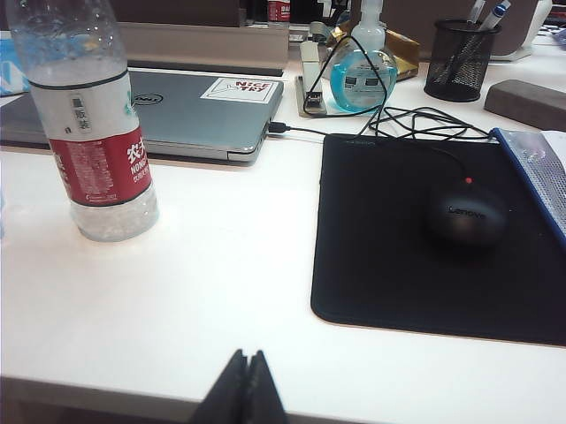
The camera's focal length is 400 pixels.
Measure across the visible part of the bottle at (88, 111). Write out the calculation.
Actual size: about 5.8 cm
Edges: (44, 127), (130, 98)
Size in the image = sqrt((130 - 44)^2 + (127 - 98)^2) = 91 px
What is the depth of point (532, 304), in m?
0.268
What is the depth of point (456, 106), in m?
0.578
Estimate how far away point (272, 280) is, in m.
0.287
